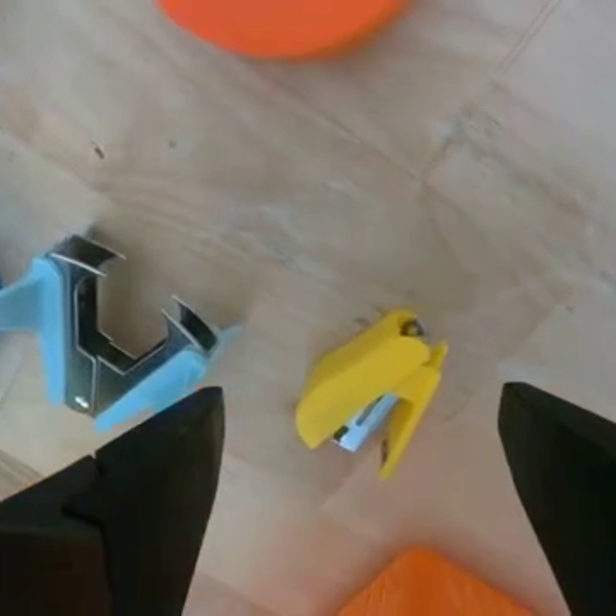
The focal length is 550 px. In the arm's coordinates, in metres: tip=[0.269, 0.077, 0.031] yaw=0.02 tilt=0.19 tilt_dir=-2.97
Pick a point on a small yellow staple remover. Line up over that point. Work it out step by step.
Small yellow staple remover: pixel (370, 392)
Going straight down, the gripper lands at: (370, 350)
Offset right in the picture ≈ 0.001 m
Offset up in the picture ≈ -0.011 m
Picture right, in the arm's axes = (cos(yaw), sin(yaw)) = (cos(0.02), sin(0.02)) = (1.000, 0.020)
Picture up, in the arm's axes = (-sin(yaw), cos(yaw)) = (-0.020, 1.000)
Move = offset right × picture right + offset up × picture up = 0.001 × (1.000, 0.020) + (-0.011) × (-0.020, 1.000) = (0.001, -0.011) m
New position = tip + move = (0.269, 0.077) + (0.001, -0.011) = (0.270, 0.066) m
Distance to move = √(0.001² + (-0.011)²) = 0.011 m
Lined up to begin with (within 0.02 m)? 0.011 < 0.02, so yes
